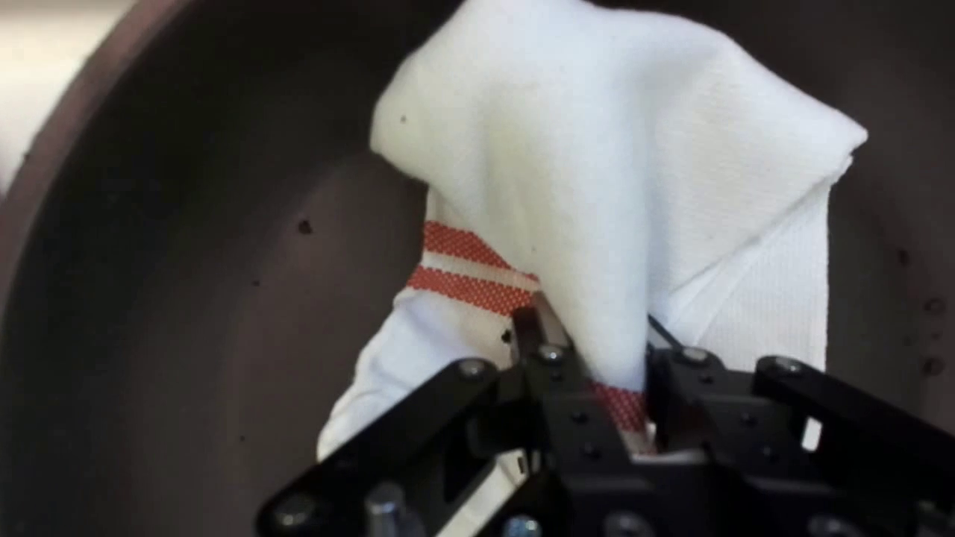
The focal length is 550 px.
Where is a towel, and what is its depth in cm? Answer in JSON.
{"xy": [628, 162], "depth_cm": 13.2}
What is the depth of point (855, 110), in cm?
15.3
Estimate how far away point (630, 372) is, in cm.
13.6
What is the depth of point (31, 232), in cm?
12.2
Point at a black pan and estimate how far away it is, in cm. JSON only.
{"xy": [210, 222], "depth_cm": 16.1}
